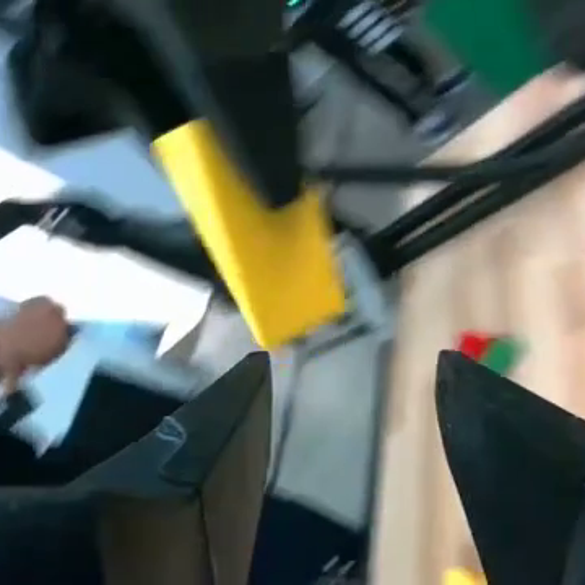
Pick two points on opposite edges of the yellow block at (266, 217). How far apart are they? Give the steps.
Actual size ≈ 3.1 cm
Endpoints: (208, 249), (312, 192)
Size in pixels = √((312 − 208)² + (249 − 192)²) = 119 px
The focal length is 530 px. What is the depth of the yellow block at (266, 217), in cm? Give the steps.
Distance = focal length × actual size ÷ size in pixels = 530 × 3.1 ÷ 119 = 13.8 cm
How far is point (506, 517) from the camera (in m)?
0.077
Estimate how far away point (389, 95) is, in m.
2.155
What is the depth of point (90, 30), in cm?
15.0
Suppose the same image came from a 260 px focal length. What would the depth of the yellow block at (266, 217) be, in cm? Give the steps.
Distance = focal length × actual size ÷ size in pixels = 260 × 3.1 ÷ 119 = 6.8 cm
